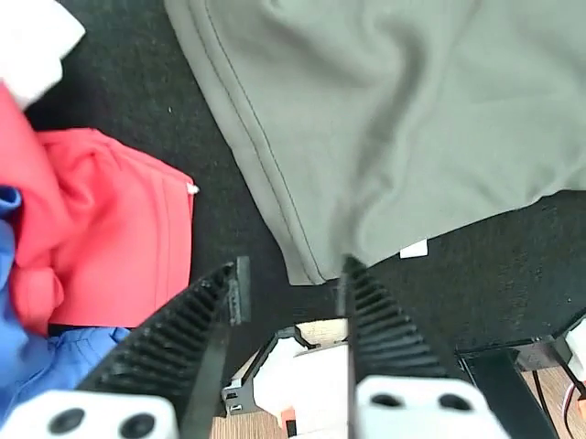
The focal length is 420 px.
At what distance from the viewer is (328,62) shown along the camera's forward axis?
164 millimetres

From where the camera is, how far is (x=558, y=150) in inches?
7.68

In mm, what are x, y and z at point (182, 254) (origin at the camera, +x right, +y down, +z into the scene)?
(-50, 21, 208)

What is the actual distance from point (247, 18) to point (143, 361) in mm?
122

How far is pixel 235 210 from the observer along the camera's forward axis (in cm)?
20.3

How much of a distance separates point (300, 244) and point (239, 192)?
1.68 inches

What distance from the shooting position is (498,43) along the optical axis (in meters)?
0.167

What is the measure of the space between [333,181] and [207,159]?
0.193ft

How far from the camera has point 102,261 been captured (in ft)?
0.680

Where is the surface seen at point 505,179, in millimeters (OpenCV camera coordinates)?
(108, -16, 203)

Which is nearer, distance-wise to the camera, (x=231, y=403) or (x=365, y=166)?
(x=365, y=166)

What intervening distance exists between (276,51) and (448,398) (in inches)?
5.15

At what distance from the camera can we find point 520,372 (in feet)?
0.930

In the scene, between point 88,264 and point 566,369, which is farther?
point 566,369

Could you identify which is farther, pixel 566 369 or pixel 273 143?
pixel 566 369

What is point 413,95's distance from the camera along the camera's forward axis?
0.573 ft

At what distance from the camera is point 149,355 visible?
0.292 ft

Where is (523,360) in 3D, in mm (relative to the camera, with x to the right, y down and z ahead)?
(172, 106, 299)

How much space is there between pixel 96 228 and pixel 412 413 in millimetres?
167

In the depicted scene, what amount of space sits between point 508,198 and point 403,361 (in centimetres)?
15.6

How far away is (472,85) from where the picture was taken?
0.579ft
